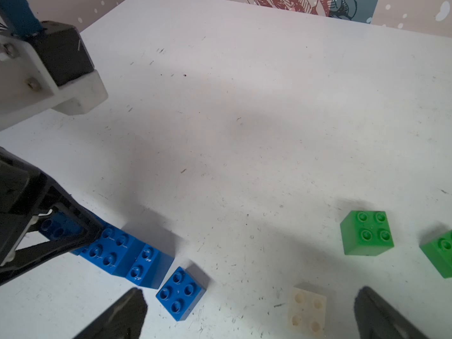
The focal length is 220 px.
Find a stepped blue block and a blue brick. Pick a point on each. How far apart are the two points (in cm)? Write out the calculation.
Stepped blue block: pixel (146, 274), depth ≈ 19.3 cm
Blue brick: pixel (180, 294), depth ≈ 20.1 cm
Offset across the image ≈ 3.5 cm
Depth offset = 20.1 - 19.3 = 0.8 cm
Distance = sqrt(offset across the image^2 + depth offset^2) = sqrt(3.5^2 + 0.8^2) = 3.6 cm
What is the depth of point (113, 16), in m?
0.520
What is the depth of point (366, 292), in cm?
8.9
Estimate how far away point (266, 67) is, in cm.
38.3
